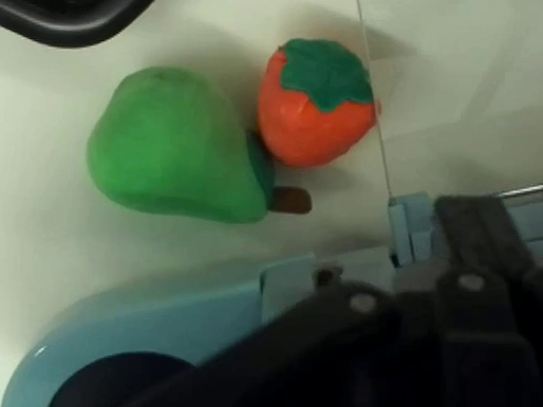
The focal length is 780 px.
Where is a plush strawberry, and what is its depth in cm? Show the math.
Position in the image: (316, 102)
Edge pixels: (316, 40), (316, 165)
Span in pixels = 165 - 40 = 125 px
Actual span ~ 5.2 cm
Distance from the camera = focal length * actual span / span in pixels = 780 * 5.2 / 125 = 32.4 cm
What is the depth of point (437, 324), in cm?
11.4
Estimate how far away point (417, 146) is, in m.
0.367
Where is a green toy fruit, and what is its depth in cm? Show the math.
Position in the image: (180, 162)
Edge pixels: (92, 132), (265, 152)
Span in pixels = sqrt((265 - 92)**2 + (152 - 132)**2) = 174 px
Actual span ~ 7.2 cm
Distance from the camera = focal length * actual span / span in pixels = 780 * 7.2 / 174 = 32.3 cm
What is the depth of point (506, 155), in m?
0.370
